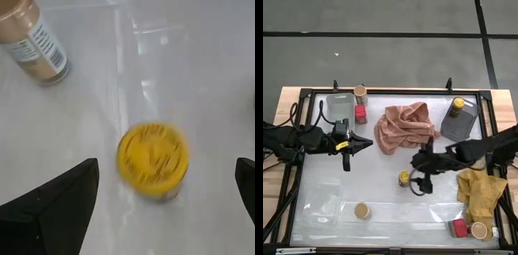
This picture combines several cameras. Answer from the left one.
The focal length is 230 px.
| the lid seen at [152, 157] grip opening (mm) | 46 |
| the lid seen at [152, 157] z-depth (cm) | 15 |
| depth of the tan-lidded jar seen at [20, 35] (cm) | 23 |
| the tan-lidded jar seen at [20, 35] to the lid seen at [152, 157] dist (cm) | 19 |
